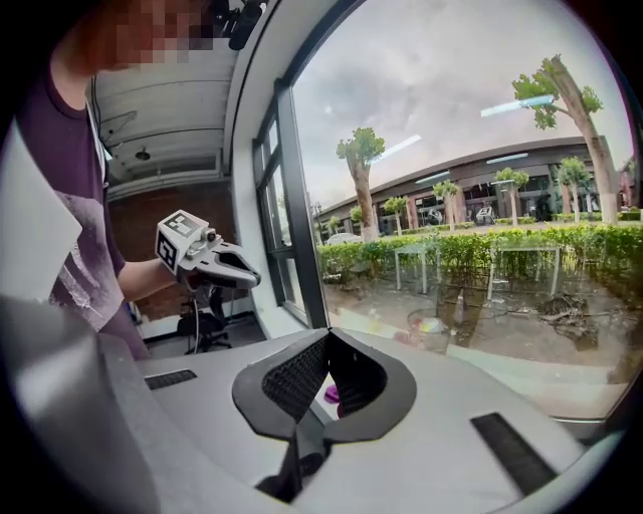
Relative to the camera, is point column 311, row 252 nearer than point column 244, row 243? Return a boolean.
true
How far is point column 231, row 135 from where the picture was taken? Answer in feet. Round it.
4 feet
Nearer to camera: point column 263, row 231, or point column 296, row 315?
point column 296, row 315
How far does point column 260, row 267 lie from the point of view of this shot? Answer in feet. Round it.
5 feet
Not the pixel distance, the real one: how far is point column 244, row 243 from point column 311, row 252? Answer in feet. Round it.
3 feet
Can you tell if point column 240, row 285 is more than 1 foot away from the camera? Return a boolean.
false
